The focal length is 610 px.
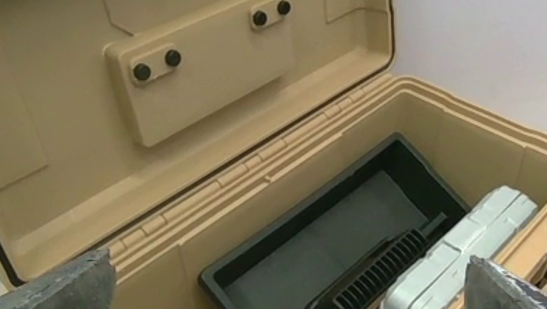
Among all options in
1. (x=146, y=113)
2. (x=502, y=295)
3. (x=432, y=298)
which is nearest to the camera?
(x=502, y=295)

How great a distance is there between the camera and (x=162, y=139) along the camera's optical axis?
49.9 cm

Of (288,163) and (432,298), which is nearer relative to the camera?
(432,298)

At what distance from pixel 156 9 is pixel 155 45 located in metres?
0.031

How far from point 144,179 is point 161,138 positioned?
4.0 cm

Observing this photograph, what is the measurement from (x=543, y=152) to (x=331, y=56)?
0.236 metres

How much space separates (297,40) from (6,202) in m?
0.301

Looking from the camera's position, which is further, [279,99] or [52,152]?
[279,99]

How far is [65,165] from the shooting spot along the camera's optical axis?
465 millimetres

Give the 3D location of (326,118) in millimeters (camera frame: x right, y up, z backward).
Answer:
(54, 35, -600)

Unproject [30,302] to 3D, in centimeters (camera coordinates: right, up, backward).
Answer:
(-4.2, -2.6, -10.7)

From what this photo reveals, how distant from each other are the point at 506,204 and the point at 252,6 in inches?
11.27

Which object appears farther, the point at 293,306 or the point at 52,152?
the point at 293,306

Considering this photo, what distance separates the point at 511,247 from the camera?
452 millimetres

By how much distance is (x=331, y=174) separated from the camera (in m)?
0.610

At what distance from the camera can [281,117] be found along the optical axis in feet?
1.914

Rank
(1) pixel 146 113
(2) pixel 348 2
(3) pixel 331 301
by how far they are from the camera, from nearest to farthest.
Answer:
(1) pixel 146 113, (3) pixel 331 301, (2) pixel 348 2

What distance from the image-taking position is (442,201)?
0.636 m

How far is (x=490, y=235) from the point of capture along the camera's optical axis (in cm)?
50.0

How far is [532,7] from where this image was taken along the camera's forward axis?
69.6 cm

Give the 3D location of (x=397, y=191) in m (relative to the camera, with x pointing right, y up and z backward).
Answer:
(0.139, -0.042, -0.665)

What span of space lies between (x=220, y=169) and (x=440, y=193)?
0.247 meters

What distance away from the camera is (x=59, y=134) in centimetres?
45.3
